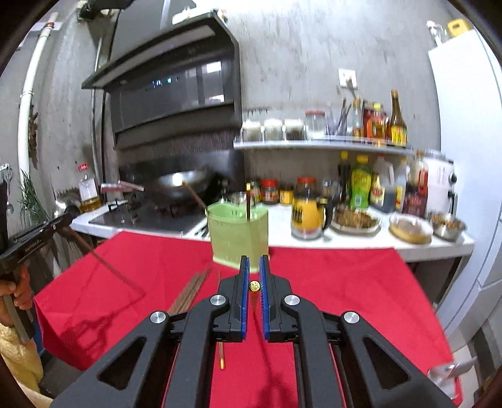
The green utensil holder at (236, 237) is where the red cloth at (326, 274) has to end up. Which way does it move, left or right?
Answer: Left.
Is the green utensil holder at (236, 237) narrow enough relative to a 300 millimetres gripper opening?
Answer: Yep.
